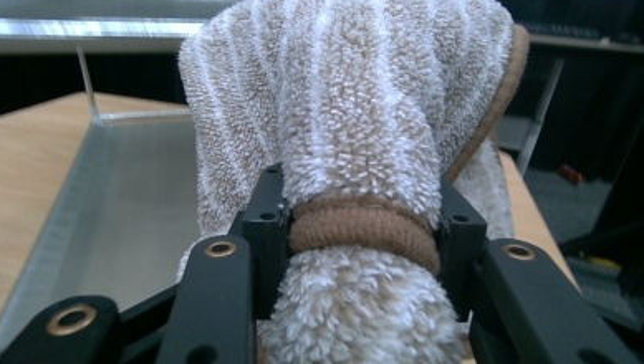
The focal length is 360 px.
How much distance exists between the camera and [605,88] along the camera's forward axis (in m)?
1.682

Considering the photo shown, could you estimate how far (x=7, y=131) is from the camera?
52.5 cm

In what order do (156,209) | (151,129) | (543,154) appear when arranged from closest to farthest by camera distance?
(156,209) → (151,129) → (543,154)

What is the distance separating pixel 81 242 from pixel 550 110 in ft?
6.071

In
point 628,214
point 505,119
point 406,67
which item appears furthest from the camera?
point 505,119

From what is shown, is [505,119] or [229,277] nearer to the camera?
[229,277]

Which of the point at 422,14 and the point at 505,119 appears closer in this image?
the point at 422,14

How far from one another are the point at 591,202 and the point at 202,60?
2077 millimetres

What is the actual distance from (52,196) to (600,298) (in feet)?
4.721

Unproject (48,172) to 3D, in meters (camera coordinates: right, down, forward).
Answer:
(-0.328, -0.011, 0.425)

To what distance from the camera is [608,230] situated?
45.67 inches

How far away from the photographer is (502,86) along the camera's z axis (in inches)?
4.37

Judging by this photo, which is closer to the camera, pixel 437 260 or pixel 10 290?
pixel 437 260

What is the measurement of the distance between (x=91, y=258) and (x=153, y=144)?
0.246m

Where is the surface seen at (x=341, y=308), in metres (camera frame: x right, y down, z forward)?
(0.004, 0.023, 0.065)

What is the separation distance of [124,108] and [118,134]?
130mm

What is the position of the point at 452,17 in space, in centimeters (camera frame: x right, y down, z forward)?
(3.7, -4.6, 10.1)

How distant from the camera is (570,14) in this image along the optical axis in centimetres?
138.3

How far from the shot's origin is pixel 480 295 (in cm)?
7.3

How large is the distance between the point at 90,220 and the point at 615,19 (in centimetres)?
178.1

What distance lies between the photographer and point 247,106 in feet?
0.369

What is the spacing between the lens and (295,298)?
71 millimetres

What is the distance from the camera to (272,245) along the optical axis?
7.5 cm
